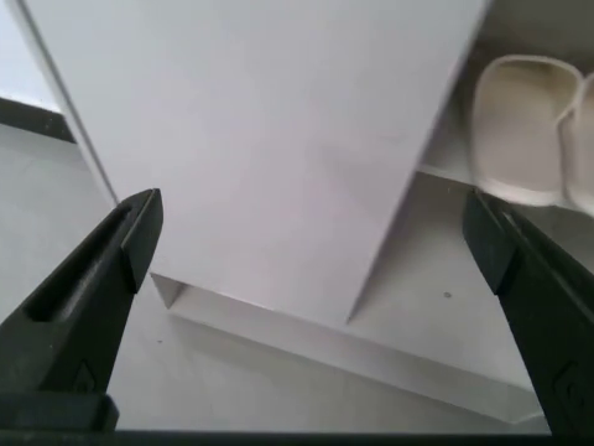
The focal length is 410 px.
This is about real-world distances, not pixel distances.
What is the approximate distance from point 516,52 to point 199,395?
531mm

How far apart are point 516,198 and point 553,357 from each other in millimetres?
273

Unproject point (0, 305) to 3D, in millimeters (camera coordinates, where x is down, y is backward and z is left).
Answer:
(128, -613, 459)

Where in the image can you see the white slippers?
(531, 124)

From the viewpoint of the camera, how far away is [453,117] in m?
0.389

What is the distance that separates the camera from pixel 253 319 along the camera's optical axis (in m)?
0.587

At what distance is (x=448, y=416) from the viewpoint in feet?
1.738

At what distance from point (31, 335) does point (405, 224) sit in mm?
522

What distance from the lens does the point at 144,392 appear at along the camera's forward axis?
1.772ft

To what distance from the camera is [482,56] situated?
14.77 inches

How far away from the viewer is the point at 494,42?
0.364 metres

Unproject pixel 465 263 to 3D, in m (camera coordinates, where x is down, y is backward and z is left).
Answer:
(0.051, -0.518, -0.214)

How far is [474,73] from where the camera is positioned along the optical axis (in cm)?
37.9

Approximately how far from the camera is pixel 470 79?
0.383 meters
